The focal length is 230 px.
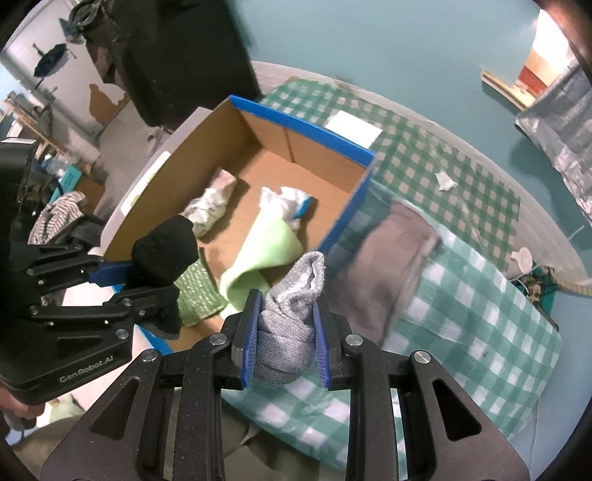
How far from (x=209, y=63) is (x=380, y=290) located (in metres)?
1.100

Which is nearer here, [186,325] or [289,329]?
[289,329]

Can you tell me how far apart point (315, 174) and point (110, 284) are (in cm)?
30.2

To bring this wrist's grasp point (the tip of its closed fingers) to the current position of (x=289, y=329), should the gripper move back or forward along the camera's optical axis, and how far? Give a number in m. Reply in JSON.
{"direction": "back", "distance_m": 0.033}

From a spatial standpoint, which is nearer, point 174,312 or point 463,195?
point 174,312

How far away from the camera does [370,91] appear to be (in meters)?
0.730

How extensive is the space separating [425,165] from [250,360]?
824 mm

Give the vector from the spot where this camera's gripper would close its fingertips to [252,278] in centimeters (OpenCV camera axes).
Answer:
(-4.5, 1.3, 15.6)

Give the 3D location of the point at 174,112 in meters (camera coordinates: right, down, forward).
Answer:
(-0.511, -0.576, 0.830)

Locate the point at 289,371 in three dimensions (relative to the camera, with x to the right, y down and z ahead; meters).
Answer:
(0.002, 0.062, 0.095)

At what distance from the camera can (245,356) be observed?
7.2 cm

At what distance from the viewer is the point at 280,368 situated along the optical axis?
0.093 metres

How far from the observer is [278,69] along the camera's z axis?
894 millimetres

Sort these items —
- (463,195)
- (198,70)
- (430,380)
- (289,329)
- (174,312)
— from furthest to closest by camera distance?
1. (198,70)
2. (463,195)
3. (174,312)
4. (289,329)
5. (430,380)

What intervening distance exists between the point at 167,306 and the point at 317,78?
1.042 metres

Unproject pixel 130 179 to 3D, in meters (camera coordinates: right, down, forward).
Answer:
(-1.198, -0.460, 1.418)

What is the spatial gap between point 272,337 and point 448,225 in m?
0.736

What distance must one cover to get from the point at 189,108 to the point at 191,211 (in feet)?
2.793

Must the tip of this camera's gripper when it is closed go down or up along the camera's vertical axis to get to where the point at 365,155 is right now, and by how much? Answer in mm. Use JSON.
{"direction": "up", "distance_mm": 124}

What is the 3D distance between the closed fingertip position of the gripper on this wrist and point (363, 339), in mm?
60

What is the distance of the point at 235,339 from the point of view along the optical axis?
0.256 ft

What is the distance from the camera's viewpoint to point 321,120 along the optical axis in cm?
80.2

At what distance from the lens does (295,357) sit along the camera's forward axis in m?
0.094

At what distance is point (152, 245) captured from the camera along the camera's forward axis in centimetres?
12.4

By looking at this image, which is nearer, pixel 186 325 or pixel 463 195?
pixel 186 325

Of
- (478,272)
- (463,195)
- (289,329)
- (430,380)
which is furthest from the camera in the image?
(463,195)

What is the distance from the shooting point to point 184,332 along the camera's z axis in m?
0.270
